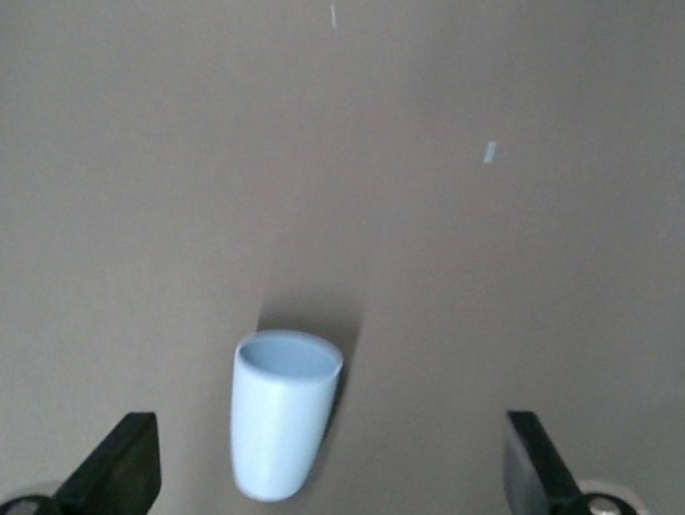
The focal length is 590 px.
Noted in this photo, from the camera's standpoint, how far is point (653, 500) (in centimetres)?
51.8

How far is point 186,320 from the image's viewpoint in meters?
0.467

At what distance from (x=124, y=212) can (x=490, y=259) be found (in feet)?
0.947

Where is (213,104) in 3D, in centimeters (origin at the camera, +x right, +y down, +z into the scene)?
(-9.7, -11.5, 44.0)

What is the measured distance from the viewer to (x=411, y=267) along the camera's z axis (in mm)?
470

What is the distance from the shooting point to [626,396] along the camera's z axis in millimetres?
499

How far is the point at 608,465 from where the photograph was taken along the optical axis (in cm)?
51.0

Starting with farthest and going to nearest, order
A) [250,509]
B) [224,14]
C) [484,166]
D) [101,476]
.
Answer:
[250,509]
[484,166]
[224,14]
[101,476]

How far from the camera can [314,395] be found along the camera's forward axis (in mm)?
431

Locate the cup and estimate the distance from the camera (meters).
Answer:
[280,413], 0.431 meters

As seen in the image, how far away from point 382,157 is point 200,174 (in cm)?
14.0

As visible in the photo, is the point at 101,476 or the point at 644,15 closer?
the point at 101,476

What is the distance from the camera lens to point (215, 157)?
1.468 feet

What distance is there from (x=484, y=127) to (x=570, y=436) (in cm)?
27.1

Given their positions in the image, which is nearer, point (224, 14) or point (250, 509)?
point (224, 14)

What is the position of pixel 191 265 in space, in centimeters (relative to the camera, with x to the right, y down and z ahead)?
(-11.7, 0.6, 46.0)

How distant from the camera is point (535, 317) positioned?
48.2cm

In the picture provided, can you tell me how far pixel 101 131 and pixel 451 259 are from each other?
28.6 cm
